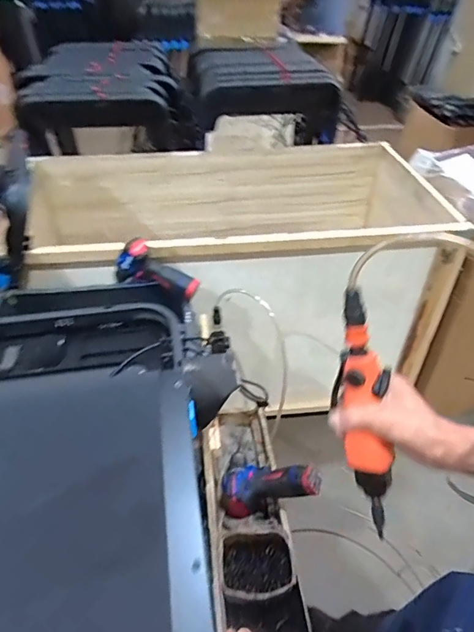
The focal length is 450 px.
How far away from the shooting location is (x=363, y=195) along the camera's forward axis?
63.84 inches

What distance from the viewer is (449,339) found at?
4.892 ft

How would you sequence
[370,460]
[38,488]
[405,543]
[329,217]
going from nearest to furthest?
[370,460] → [38,488] → [405,543] → [329,217]

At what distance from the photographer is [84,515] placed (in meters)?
0.68

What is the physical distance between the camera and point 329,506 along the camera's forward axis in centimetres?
140.0

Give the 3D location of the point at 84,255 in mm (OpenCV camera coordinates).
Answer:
(-369, -146, 1076)

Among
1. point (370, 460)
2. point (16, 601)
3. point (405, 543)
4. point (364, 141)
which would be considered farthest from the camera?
point (364, 141)

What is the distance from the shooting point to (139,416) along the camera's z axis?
0.73m

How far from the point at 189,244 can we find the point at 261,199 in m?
0.66

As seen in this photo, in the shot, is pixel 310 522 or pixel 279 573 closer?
pixel 279 573

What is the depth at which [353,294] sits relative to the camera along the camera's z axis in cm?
48.0

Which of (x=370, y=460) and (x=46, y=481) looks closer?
(x=370, y=460)

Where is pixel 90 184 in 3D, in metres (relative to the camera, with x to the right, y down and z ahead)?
(-0.501, -0.448, 1.522)

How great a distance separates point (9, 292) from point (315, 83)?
1.10 m

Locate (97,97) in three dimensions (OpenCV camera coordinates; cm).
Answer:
(-42.6, -66.6, 135.6)

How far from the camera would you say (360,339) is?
1.600ft

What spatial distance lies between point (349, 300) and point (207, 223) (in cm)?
129.8

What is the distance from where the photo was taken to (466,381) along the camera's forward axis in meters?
1.60

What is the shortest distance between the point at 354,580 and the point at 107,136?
5.926 feet

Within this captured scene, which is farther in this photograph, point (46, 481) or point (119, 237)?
point (119, 237)

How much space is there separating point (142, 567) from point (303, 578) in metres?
0.78

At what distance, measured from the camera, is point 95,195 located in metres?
1.55

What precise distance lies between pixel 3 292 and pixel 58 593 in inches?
27.51
